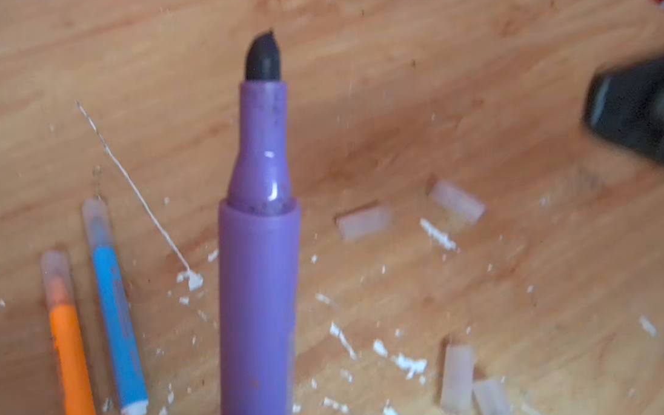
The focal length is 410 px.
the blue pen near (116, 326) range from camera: 21.8 centimetres.
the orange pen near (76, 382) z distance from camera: 19.9 centimetres.
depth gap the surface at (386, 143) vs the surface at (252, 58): 27.9 centimetres.
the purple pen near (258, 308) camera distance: 6.9 centimetres.
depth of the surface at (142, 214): 26.7 centimetres.
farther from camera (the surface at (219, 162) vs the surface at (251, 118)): The surface at (219, 162).
